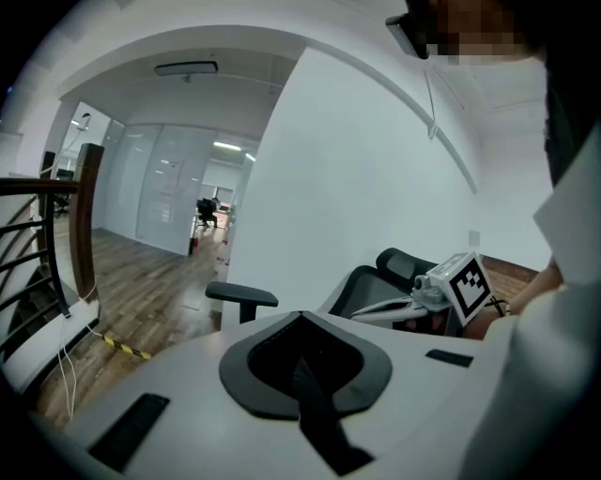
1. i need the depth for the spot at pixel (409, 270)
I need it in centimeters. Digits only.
52.0
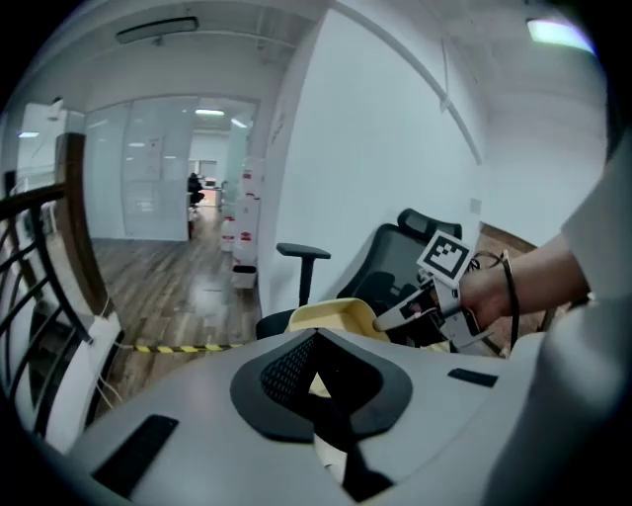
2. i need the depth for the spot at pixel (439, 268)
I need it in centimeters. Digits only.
17.6
